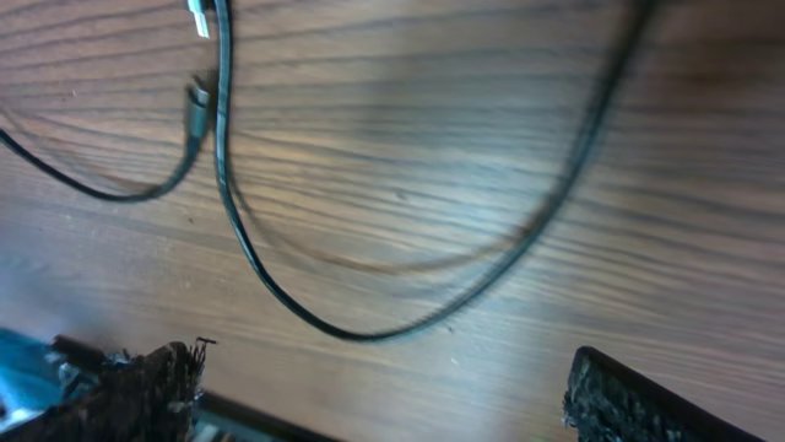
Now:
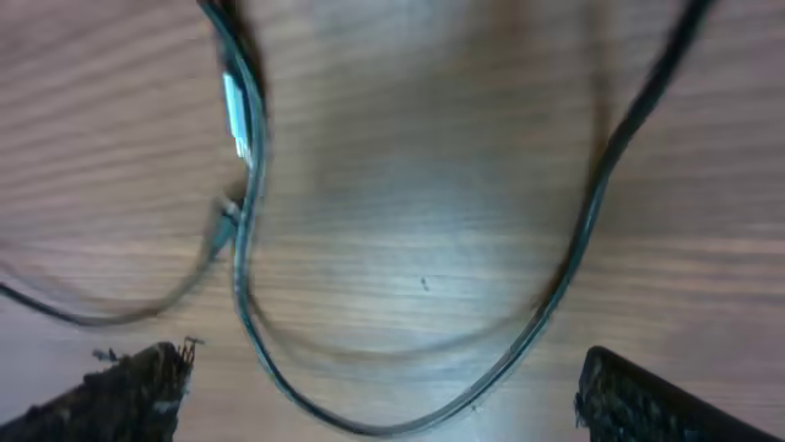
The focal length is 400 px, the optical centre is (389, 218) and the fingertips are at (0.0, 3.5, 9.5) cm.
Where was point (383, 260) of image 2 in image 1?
[363, 170]
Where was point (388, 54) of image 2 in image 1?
out of view
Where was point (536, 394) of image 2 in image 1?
[512, 328]
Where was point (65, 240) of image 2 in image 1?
[71, 114]
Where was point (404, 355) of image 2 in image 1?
[384, 269]
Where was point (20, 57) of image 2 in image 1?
out of view
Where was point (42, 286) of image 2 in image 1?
[64, 159]
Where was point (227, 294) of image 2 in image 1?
[216, 186]
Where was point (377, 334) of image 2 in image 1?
[357, 244]
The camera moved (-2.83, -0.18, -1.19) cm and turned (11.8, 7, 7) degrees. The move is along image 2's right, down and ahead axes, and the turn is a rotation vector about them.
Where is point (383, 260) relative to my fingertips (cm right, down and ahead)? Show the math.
Match in image 1: (363, 170)
Lens distortion: small
Corrected for the turn = (363, 170) rotated by (-11.8, -7, -7) degrees = (313, 259)
Disparity in x = 313 - 383 = -70 px
Pixels from centre = 313 - 389 = -76 px
Depth = (focal length * move right - pixels from centre * move ahead) / disparity = (400 * (-2.83) - (-76) * (-1.19)) / (-70) = (-1132 - 90.44) / (-70) = -1222.44 / (-70) = 17.5 cm
Right of the camera = (x - centre x) * depth / focal length = (383 - 389) * 17.5 / 400 = -0.3 cm
Down from the camera = (y - centre y) * depth / focal length = (260 - 218) * 17.5 / 400 = 1.8 cm
Offset = (right, down, depth) - fingertips = (-0.3, 1.8, 17.5) - (0.0, 3.5, 9.5) = (-0.3, -1.7, 8.0) cm
Between the fingers? no
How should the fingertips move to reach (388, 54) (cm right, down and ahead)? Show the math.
Match in image 1: out of view, so can't triangulate
Depth by eye ≈ 12.7 cm
Right of the camera = (x - centre x) * depth / focal length = (388 - 389) * 12.7 / 400 = 0.0 cm
Down from the camera = (y - centre y) * depth / focal length = (54 - 218) * 12.7 / 400 = -5.2 cm
Offset = (right, down, depth) - fingertips = (0.0, -5.2, 12.7) - (0.0, 3.5, 9.5) = (0.0, -8.7, 3.2) cm
Between the fingers? no
